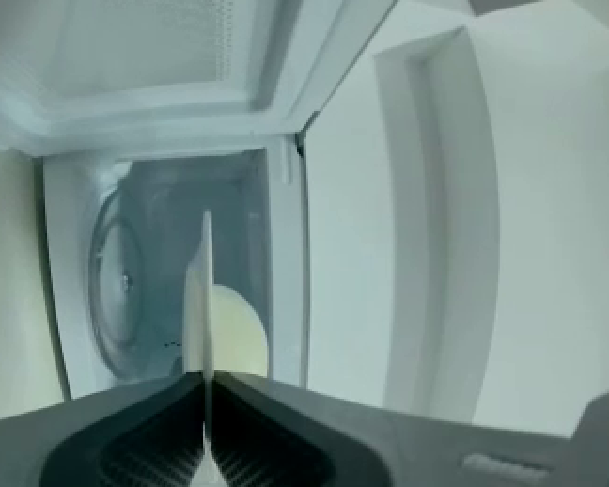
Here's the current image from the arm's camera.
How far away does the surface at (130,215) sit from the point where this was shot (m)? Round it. Around 0.35 metres.
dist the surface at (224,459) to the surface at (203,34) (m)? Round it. Around 0.19 metres.
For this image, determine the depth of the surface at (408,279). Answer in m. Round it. Around 0.70 metres.
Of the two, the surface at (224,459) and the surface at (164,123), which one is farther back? The surface at (164,123).
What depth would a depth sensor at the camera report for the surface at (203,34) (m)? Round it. Around 0.11 metres.
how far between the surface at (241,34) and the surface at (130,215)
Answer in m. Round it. Around 0.33 metres.
